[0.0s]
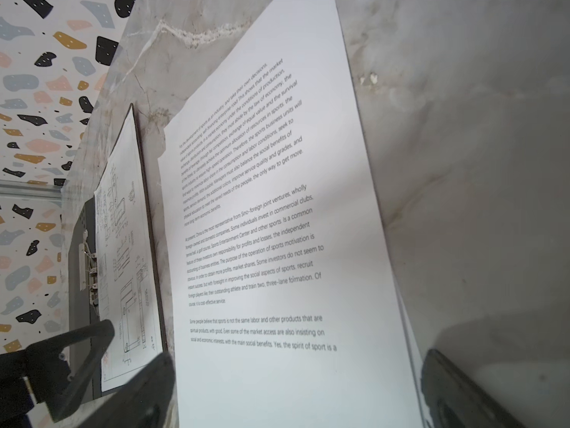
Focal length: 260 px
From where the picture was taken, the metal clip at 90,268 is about 433mm away.
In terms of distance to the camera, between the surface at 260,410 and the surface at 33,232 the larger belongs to the surface at 33,232.
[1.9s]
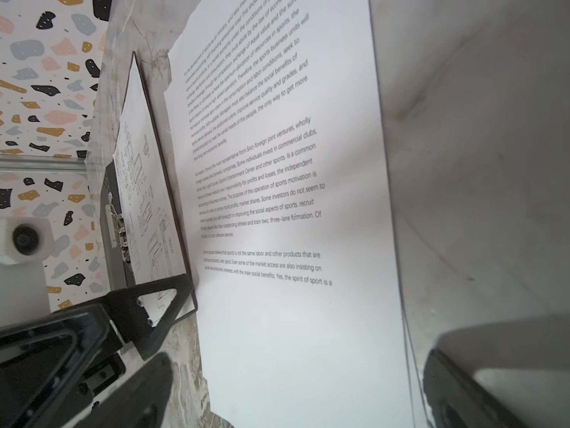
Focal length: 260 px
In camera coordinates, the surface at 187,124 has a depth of 238mm.
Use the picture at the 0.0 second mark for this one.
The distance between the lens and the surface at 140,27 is 357mm.
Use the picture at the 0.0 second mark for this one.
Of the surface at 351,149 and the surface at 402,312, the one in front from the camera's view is the surface at 402,312.
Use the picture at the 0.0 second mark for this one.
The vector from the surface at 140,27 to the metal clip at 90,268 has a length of 346mm.
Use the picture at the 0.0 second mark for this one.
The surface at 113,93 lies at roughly 438mm from the camera.
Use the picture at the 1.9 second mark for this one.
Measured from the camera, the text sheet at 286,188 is 146mm away.
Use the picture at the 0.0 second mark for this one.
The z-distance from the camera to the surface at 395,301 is 103mm.
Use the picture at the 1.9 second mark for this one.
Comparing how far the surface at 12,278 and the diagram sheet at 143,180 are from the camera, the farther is the diagram sheet at 143,180.
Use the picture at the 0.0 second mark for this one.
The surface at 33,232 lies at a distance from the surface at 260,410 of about 910mm.
